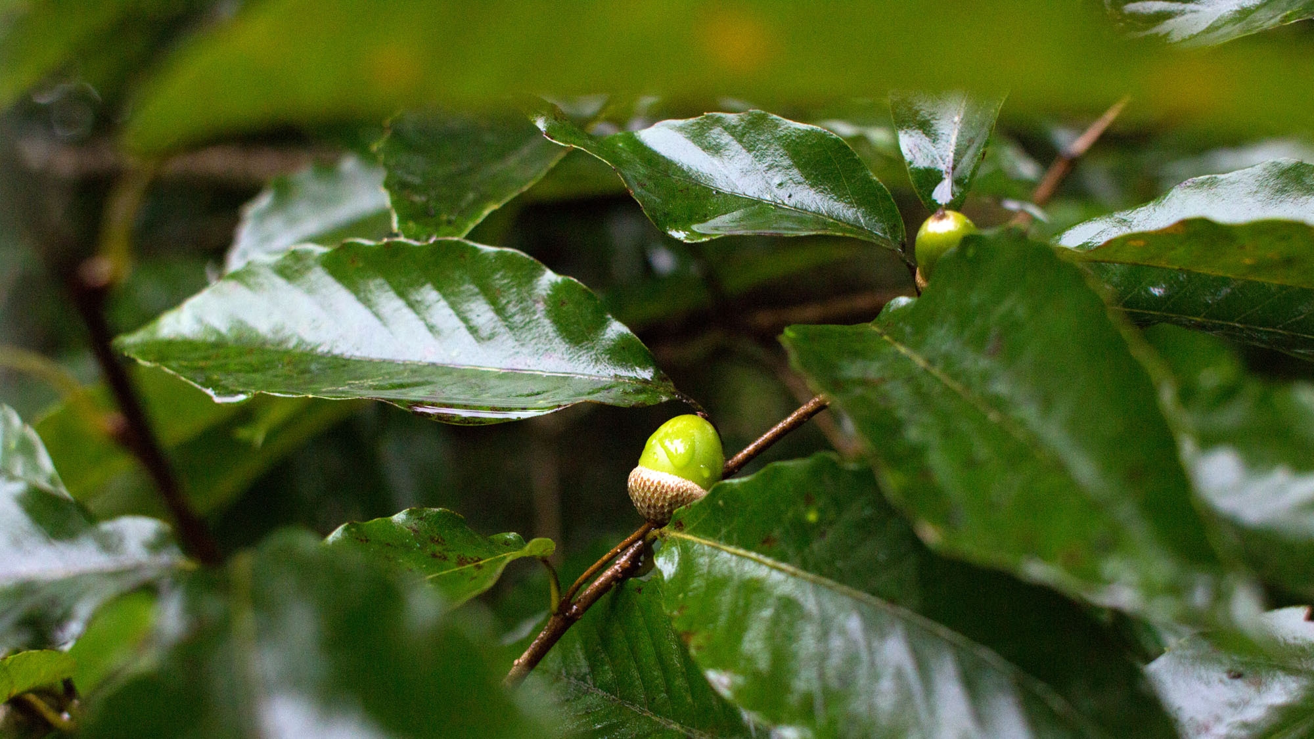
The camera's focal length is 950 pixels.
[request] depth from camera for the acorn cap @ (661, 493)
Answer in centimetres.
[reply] The z-distance from the camera to the acorn cap @ (661, 493) is 16.0 cm.
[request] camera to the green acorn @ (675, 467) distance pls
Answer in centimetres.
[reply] Relative to the camera, the green acorn @ (675, 467) sits at a depth of 16.0 cm.
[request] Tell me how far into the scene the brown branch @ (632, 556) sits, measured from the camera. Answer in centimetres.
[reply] The camera sees the brown branch @ (632, 556) at a depth of 16.0 cm.
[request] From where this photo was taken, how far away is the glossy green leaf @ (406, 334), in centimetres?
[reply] The camera depth at the glossy green leaf @ (406, 334) is 16.7 cm.
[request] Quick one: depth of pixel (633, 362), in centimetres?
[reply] The picture puts pixel (633, 362) at a depth of 16.6 cm.
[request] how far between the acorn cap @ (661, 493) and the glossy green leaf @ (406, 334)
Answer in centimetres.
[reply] Going straight from the acorn cap @ (661, 493) to the glossy green leaf @ (406, 334) covers 5.3 cm.
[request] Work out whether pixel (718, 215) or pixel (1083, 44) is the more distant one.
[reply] Of pixel (718, 215) and pixel (1083, 44), the one farther from the camera is pixel (718, 215).
